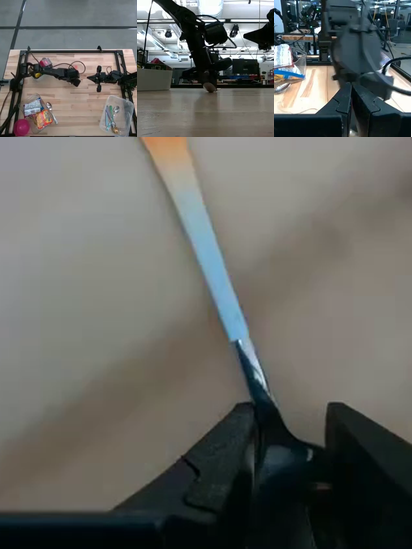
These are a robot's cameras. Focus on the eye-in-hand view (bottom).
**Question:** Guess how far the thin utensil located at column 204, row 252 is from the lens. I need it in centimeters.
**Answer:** Looks like 10.6 centimeters.

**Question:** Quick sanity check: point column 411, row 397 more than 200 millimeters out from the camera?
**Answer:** no

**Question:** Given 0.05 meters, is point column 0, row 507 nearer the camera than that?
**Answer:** no

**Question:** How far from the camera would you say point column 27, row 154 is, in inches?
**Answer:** 4.2 inches.

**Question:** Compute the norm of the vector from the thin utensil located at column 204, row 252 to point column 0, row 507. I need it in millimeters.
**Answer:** I get 76 millimeters.

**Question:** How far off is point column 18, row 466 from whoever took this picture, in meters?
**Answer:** 0.101 meters.

